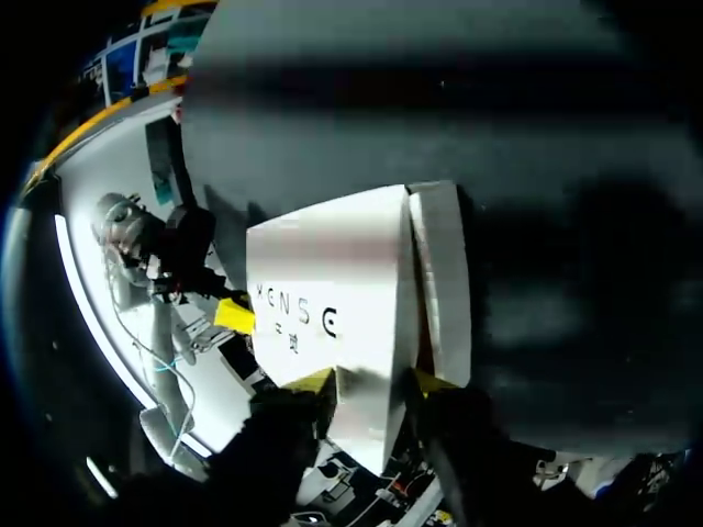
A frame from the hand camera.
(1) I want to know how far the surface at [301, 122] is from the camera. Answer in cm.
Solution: roughly 14.0 centimetres
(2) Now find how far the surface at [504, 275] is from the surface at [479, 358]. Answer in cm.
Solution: roughly 7.0 centimetres
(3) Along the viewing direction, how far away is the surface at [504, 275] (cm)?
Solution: roughly 10.6 centimetres
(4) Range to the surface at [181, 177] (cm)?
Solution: roughly 81.1 centimetres
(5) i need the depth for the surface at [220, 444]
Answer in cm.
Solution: roughly 234.2 centimetres
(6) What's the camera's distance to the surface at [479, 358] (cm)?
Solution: roughly 14.4 centimetres
